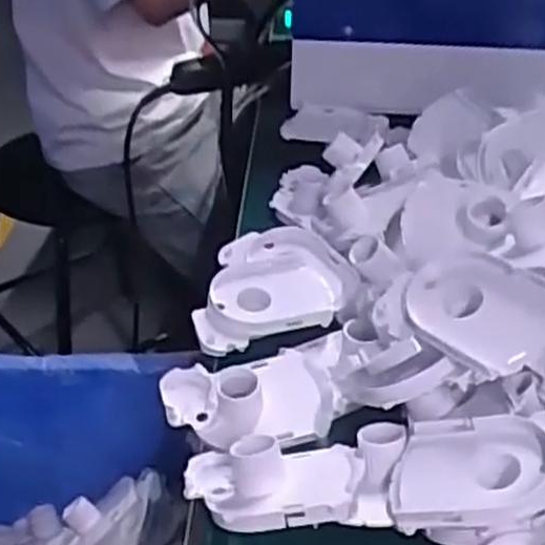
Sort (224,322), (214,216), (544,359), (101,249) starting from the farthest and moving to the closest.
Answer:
(101,249)
(214,216)
(224,322)
(544,359)

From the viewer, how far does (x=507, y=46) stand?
2.590 ft

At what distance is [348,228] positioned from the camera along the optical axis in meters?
0.632

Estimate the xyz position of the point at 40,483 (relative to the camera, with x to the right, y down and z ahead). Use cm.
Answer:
(-22.5, 20.5, 81.6)

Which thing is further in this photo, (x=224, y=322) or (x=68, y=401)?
(x=68, y=401)

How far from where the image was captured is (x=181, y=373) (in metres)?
0.530

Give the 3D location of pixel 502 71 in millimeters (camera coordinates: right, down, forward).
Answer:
(221, -193, 812)

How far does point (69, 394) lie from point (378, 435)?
0.395m

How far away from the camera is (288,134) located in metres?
0.822

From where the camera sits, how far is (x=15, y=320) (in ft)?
4.828

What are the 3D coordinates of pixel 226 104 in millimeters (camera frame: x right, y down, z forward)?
(-50, -182, 926)

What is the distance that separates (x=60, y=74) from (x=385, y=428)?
857 mm

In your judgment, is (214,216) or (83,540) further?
(214,216)

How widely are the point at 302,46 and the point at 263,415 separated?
41.9 centimetres

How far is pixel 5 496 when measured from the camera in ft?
2.714

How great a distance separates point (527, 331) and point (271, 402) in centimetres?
16.2

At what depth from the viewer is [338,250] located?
62.0cm

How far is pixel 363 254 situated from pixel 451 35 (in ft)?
0.892

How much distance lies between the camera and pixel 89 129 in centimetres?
118.7

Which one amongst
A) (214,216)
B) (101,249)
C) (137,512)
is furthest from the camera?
(101,249)

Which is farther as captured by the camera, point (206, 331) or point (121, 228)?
point (121, 228)

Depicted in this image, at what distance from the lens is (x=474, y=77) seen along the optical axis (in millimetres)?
826

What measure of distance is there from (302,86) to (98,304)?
0.792 m
